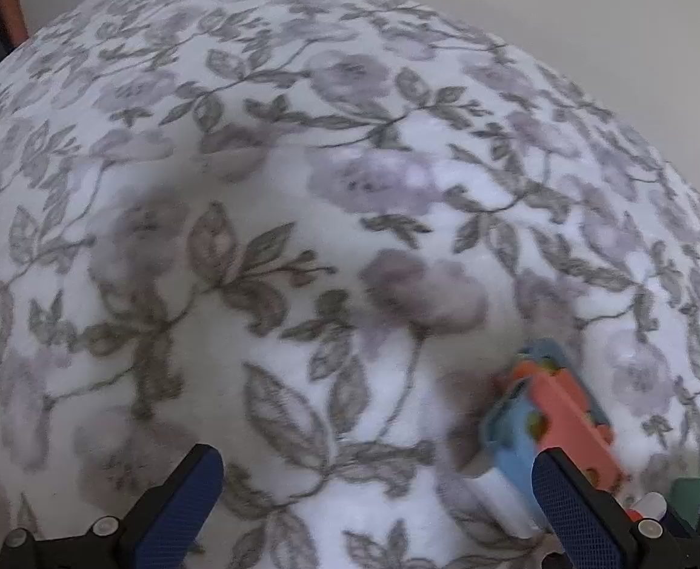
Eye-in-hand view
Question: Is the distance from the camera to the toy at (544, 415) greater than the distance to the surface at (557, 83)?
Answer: No.

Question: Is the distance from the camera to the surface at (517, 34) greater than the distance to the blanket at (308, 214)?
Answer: Yes.

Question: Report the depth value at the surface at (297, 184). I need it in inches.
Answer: 7.8

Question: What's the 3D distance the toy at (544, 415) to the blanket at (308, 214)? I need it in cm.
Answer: 14.8

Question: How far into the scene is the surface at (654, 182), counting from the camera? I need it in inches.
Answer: 10.4

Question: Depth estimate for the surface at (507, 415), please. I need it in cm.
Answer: 12.0

